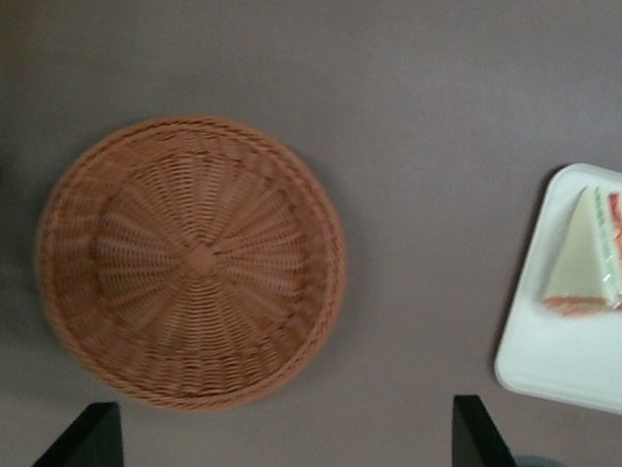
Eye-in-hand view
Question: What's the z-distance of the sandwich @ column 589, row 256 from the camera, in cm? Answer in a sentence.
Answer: The photo places the sandwich @ column 589, row 256 at a depth of 59.1 cm.

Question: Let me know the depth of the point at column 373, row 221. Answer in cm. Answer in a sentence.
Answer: Looking through the camera, the point at column 373, row 221 is about 60.8 cm away.

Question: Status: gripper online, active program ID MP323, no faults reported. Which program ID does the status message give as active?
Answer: The active program ID is MP323.

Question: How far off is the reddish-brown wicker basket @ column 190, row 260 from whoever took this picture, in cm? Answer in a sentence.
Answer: The reddish-brown wicker basket @ column 190, row 260 sits 60.7 cm from the camera.

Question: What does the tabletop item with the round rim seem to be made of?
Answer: Woven wicker

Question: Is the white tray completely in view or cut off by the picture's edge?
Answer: Cut off by the edge

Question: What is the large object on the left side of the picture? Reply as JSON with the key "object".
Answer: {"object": "round basket"}

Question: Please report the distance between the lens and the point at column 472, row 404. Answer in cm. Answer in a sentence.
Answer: From the lens, the point at column 472, row 404 is about 13.7 cm away.

